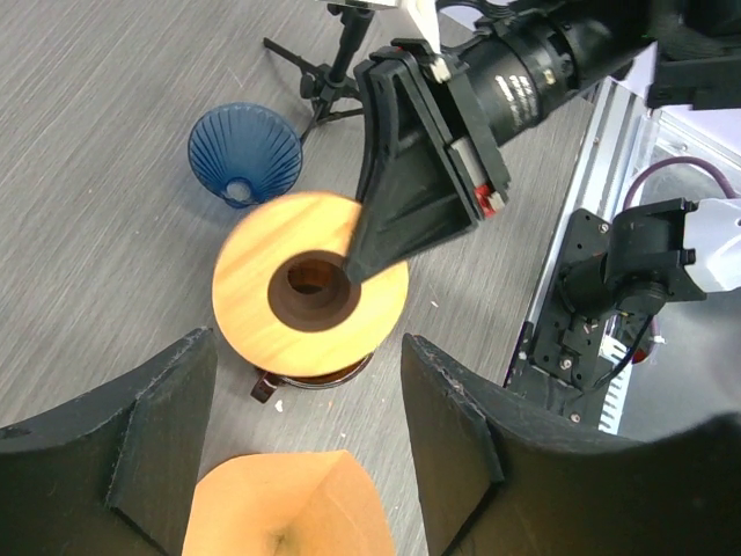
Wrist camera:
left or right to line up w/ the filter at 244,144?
left
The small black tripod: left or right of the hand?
right
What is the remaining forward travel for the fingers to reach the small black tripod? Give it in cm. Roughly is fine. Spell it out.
thirty-five centimetres
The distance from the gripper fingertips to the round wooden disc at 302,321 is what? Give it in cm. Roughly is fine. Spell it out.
sixteen centimetres
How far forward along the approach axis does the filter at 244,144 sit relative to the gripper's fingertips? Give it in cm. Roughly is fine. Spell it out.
thirty-one centimetres
